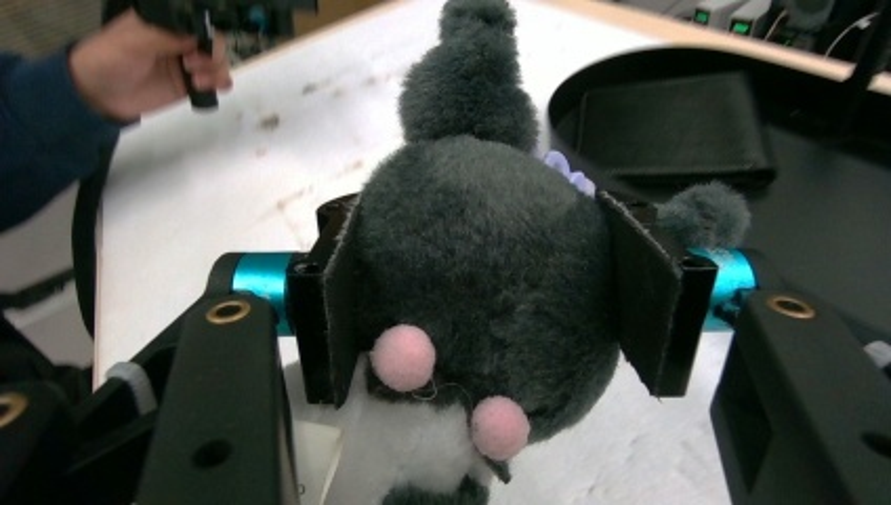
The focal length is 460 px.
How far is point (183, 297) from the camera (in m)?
0.31
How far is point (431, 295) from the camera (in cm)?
9.4
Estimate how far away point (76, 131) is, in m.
0.38
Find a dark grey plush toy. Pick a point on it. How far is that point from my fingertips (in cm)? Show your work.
Where the fingertips would meet: at (480, 287), depth ≈ 11.2 cm
Dark grey plush toy: at (486, 283), depth ≈ 9.2 cm
Ahead = object depth - fingertip depth = 9.2 - 11.2 = -2.0 cm
Right of the fingertips ≈ 0.0 cm
Down from the fingertips ≈ -0.2 cm
Total distance = √(ahead² + right² + down²) = √((-2.0)² + 0.0² + (-0.2)²) = 2.0 cm
